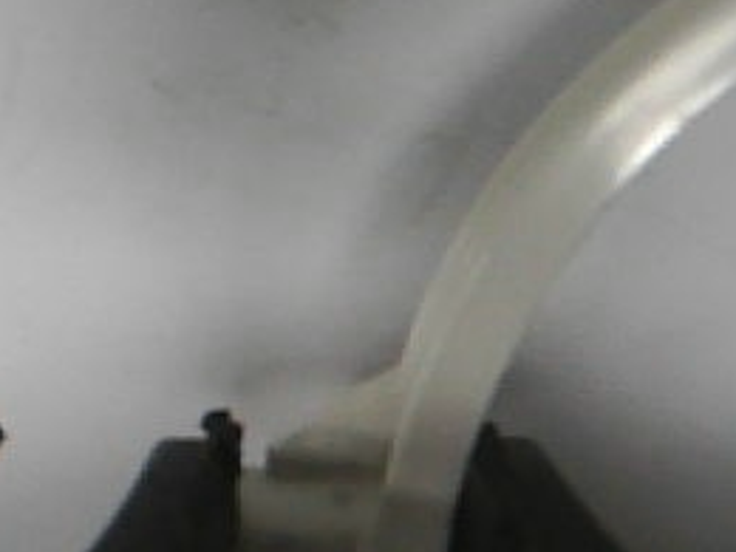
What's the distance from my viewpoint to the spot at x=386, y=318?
The picture puts the spot at x=386, y=318 at a depth of 141mm.

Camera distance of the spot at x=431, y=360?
Looking through the camera, the spot at x=431, y=360 is about 120mm away.

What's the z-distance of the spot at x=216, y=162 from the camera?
Measured from the camera, the spot at x=216, y=162 is 137mm away.

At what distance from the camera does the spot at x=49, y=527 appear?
The spot at x=49, y=527 lies at roughly 144mm from the camera.

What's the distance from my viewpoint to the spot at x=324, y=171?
The spot at x=324, y=171 lies at roughly 138mm from the camera.

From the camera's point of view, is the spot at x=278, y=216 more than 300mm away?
no

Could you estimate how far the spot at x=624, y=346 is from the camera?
Seen from the camera, the spot at x=624, y=346 lies at a depth of 142mm.

